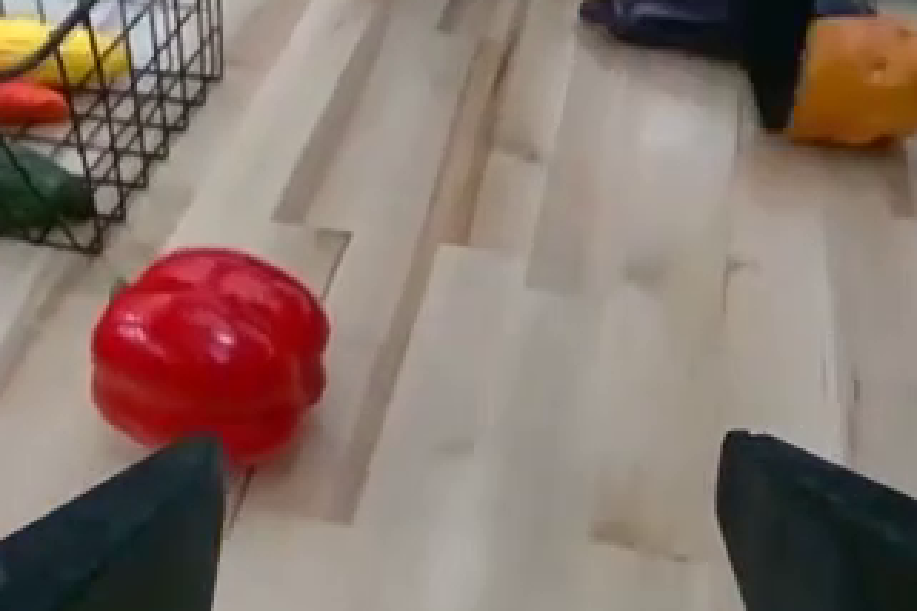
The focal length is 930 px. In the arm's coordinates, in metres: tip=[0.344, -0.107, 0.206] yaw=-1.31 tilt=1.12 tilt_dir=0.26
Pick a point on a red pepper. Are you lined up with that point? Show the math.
Red pepper: at (215, 329)
Going straight down, the gripper lands: below the picture
Gap right in the picture ~ -0.074 m
Gap up in the picture ~ 0.160 m
Picture right, in the arm's axes = (cos(yaw), sin(yaw)) = (cos(-1.31), sin(-1.31)) = (0.258, -0.966)
Picture up, in the arm's axes = (-sin(yaw), cos(yaw)) = (0.966, 0.258)
Move = gap right * picture right + gap up * picture up = -0.074 * (0.258, -0.966) + 0.160 * (0.966, 0.258) = (0.135, 0.113) m
New position = tip + move = (0.344, -0.107) + (0.135, 0.113) = (0.479, 0.006) m
Distance to move = sqrt(0.135**2 + 0.113**2) = 0.176 m
Lined up (within 0.02 m)? 0.176 >= 0.02, so no
